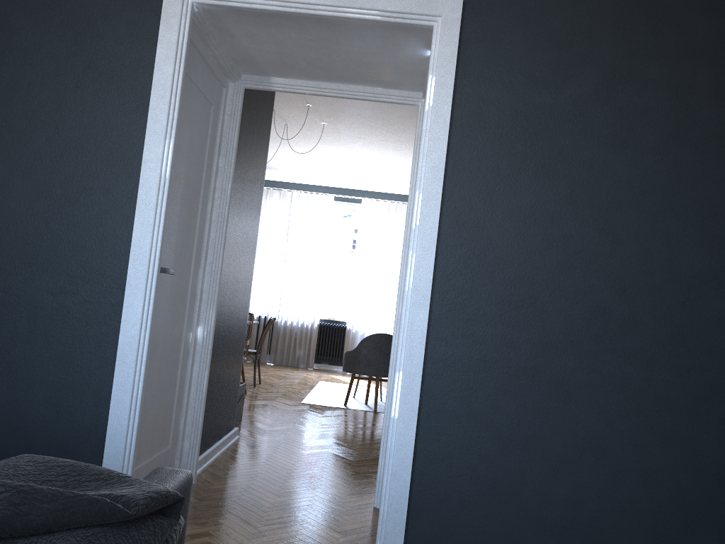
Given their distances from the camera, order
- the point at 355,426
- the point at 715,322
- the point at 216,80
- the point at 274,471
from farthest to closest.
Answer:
1. the point at 355,426
2. the point at 274,471
3. the point at 216,80
4. the point at 715,322

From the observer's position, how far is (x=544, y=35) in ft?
8.06

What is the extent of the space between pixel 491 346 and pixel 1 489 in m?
1.76

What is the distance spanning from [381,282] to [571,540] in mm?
7607

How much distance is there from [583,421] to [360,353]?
13.7ft

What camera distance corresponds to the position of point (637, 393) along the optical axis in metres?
2.38

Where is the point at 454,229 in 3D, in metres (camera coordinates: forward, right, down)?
(2.43, 0.36, -0.20)

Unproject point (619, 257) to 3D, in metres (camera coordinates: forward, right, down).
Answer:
(2.41, 0.99, -0.09)

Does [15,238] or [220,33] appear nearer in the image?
[15,238]

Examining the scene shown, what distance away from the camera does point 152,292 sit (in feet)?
8.05

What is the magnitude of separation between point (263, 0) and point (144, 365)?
1.51 metres

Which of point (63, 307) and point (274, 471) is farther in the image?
point (274, 471)

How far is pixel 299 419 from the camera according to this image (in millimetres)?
5537

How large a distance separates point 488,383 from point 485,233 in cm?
58

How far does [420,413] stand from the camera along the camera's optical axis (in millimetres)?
2403

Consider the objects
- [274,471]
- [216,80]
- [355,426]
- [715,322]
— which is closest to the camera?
[715,322]

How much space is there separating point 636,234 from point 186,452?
8.01 ft

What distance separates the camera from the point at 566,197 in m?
2.42

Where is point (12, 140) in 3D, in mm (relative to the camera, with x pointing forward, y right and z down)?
(2502, -1395, -563)

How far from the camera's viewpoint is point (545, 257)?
7.93ft

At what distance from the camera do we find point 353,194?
10181 millimetres

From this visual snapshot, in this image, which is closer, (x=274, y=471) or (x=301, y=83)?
(x=301, y=83)

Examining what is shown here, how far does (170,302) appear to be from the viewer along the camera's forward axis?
295 cm
